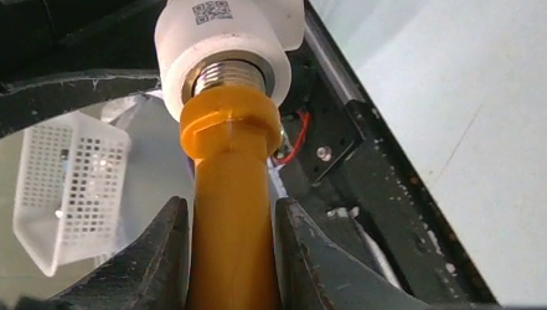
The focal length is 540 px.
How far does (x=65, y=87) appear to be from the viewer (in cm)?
19.0

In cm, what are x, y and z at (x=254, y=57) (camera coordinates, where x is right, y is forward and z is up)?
(-0.5, 14.6, 2.7)

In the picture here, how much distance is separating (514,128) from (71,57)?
306 millimetres

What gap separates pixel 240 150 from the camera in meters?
0.130

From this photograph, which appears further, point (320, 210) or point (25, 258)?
point (25, 258)

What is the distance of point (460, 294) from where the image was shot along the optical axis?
0.395 meters

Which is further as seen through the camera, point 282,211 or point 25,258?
point 25,258

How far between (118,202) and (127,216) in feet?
0.093

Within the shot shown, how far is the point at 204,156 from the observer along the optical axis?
0.132 meters

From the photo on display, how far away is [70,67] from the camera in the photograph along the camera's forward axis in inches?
7.50

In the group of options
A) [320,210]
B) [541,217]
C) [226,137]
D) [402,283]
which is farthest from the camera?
[320,210]

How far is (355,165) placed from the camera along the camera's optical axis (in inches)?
19.04

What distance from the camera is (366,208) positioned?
470 millimetres

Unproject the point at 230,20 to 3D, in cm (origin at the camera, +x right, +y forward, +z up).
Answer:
(-1.2, 14.6, 3.7)

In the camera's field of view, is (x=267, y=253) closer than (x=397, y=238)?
Yes

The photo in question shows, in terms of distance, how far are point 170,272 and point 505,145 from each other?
34.3 cm

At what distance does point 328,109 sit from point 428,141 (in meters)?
0.109

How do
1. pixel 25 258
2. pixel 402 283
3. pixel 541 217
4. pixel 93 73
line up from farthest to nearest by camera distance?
pixel 25 258, pixel 402 283, pixel 541 217, pixel 93 73

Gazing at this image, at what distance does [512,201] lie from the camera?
377 millimetres

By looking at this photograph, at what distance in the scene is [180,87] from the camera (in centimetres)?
14.8

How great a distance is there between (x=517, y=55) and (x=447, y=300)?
18.4 cm

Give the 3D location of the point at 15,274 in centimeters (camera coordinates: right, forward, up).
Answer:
(-78.6, 157.6, -36.4)

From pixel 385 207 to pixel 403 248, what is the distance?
0.123 feet
